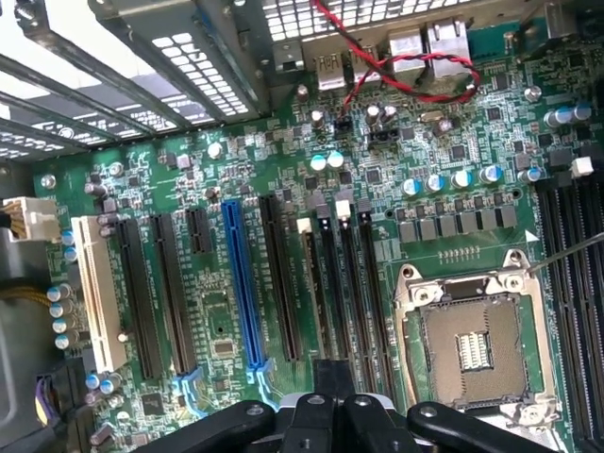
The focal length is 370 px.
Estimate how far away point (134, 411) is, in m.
0.215
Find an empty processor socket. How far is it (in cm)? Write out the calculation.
Location: (469, 349)
Edge pixels: (468, 299), (482, 406)
Apparent size = √((482 - 468)² + (406 - 299)²) = 108 px
Physical size ≈ 5.8 cm
Distance = focal length · physical size / apparent size = 370 · 5.8 / 108 = 19.9 cm
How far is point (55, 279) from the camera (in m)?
0.216
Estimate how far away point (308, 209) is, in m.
0.197
